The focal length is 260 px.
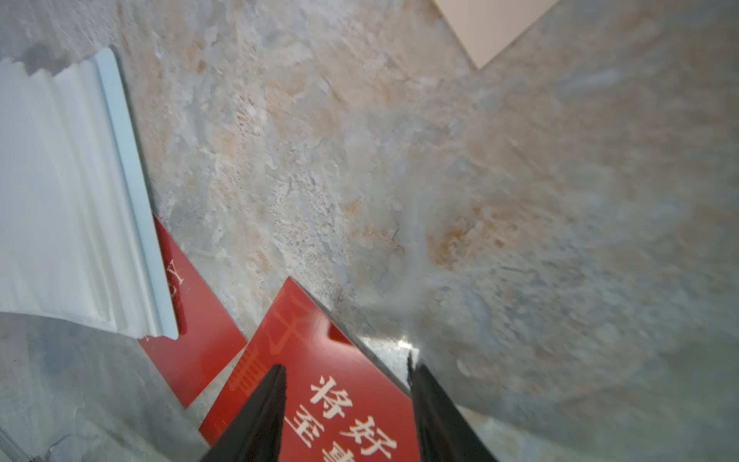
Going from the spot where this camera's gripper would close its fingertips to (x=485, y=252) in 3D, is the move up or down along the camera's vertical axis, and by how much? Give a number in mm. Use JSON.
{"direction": "up", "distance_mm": 44}

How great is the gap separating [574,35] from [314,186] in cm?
8.5

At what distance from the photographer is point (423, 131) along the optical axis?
8.2cm

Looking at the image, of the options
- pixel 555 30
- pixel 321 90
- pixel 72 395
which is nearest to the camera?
pixel 555 30

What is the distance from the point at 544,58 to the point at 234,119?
10.9cm

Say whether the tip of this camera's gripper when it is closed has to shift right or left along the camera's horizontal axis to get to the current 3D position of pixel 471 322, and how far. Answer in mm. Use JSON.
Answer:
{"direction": "right", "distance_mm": 40}

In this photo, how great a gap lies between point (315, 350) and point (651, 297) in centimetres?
11.5

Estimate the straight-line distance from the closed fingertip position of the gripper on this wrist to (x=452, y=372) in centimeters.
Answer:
3.6

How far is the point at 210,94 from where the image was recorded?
11.2 cm

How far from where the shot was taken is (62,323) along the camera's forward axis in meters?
0.229

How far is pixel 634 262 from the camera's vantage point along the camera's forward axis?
69 millimetres

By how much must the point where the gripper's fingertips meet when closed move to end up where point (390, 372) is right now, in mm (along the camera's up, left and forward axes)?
(-3, -15, 11)

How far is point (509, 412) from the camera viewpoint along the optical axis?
0.091 m

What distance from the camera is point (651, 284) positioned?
0.225 feet

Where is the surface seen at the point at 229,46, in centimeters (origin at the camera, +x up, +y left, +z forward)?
(6.9, 4.9, 10.3)

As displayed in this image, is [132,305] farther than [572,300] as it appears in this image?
Yes

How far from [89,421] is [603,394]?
40.2 centimetres

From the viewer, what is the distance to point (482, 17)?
0.070 m

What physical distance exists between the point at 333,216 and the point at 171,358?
0.152 metres

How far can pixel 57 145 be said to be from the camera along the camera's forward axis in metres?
0.156

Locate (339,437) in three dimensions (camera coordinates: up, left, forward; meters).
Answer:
(-0.093, 0.007, 0.125)

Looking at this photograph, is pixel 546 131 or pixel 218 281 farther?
pixel 218 281

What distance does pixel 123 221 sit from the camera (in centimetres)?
15.1

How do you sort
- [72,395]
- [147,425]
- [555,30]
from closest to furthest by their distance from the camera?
1. [555,30]
2. [147,425]
3. [72,395]

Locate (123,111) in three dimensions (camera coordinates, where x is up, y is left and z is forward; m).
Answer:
(0.058, 0.120, 0.135)

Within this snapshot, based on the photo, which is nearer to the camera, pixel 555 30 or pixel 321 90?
pixel 555 30

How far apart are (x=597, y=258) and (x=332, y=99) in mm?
93
